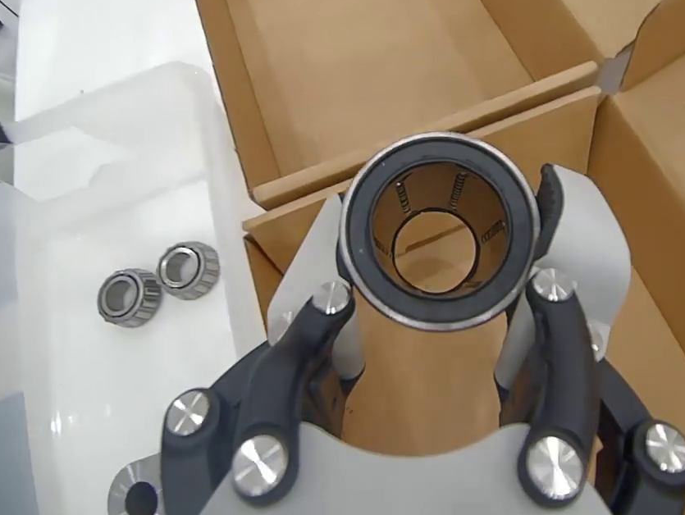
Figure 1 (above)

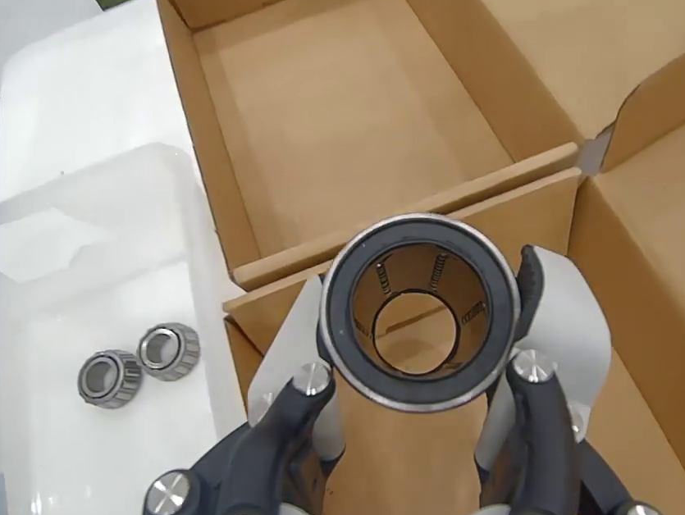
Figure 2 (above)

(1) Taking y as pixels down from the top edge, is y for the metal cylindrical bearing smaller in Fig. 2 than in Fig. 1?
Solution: no
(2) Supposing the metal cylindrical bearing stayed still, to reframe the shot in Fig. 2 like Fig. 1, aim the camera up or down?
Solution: down
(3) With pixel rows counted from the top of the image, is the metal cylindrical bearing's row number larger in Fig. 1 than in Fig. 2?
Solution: no
